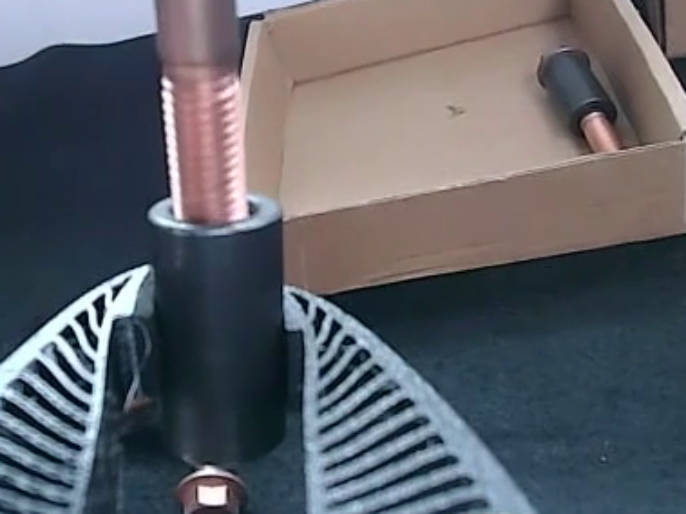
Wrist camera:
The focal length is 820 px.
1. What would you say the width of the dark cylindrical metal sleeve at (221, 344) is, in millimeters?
19 mm.
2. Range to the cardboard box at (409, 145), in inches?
13.9 in.
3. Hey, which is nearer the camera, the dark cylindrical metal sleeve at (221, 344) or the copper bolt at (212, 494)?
The dark cylindrical metal sleeve.
